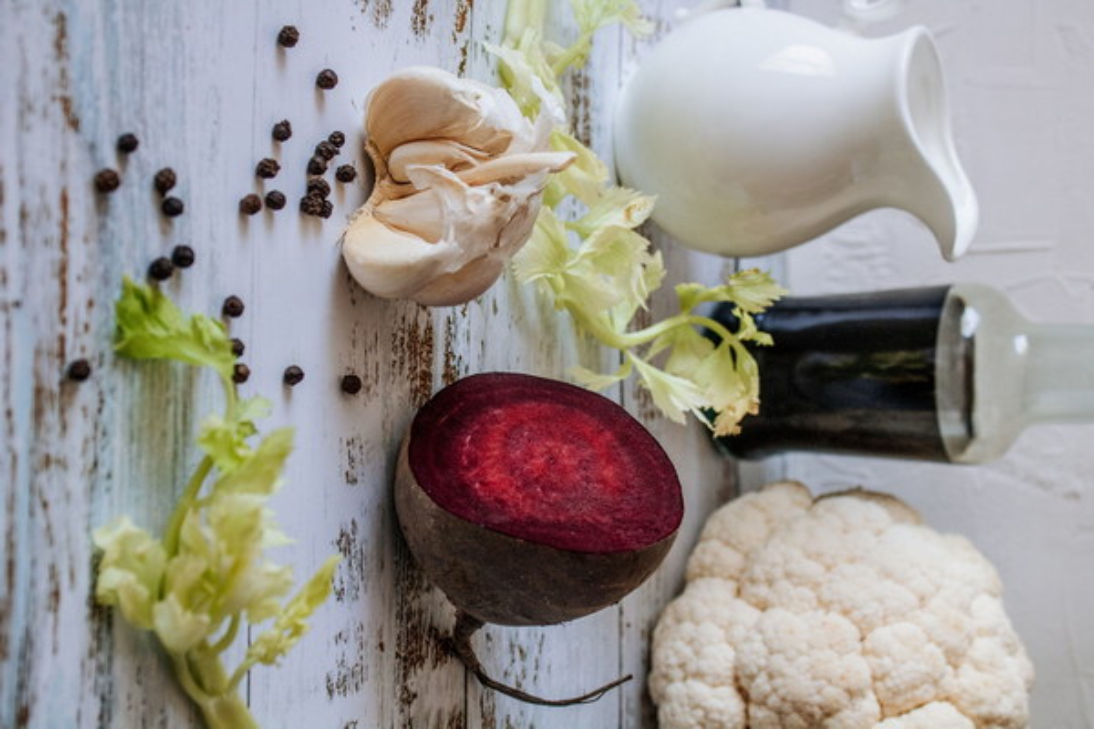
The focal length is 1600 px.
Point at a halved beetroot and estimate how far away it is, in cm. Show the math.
Pixel: (535, 498)
Endpoints: (400, 469), (673, 534)
Span in pixels = sqrt((673 - 400)^2 + (534 - 469)^2) = 281 px
Real span: about 7.3 cm
Depth = focal length * real span / span in pixels = 1600 * 7.3 / 281 = 41.6 cm
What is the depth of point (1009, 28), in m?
0.585
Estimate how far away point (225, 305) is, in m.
0.389
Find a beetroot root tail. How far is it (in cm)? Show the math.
Pixel: (505, 689)
Endpoints: (453, 642), (591, 702)
Span in pixels = sqrt((591 - 453)^2 + (702 - 642)^2) = 150 px
Real span: about 4.2 cm
Depth = focal length * real span / span in pixels = 1600 * 4.2 / 150 = 44.8 cm
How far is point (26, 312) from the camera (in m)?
0.351
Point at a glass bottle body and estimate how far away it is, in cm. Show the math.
Pixel: (912, 376)
Endpoints: (763, 383), (1091, 369)
Span in pixels = sqrt((1091 - 763)^2 + (383 - 369)^2) = 328 px
Real span: about 10.8 cm
Depth = focal length * real span / span in pixels = 1600 * 10.8 / 328 = 52.7 cm
